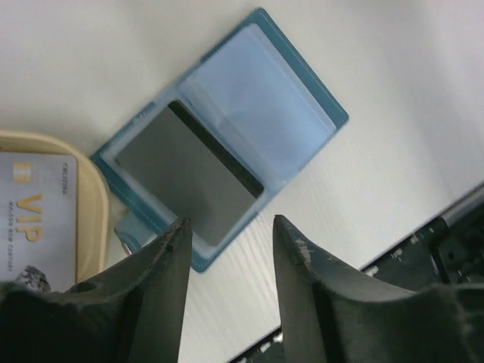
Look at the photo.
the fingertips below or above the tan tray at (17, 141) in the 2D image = below
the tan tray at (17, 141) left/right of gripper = left
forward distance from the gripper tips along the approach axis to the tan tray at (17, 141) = 5 centimetres
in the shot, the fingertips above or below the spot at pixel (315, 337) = above
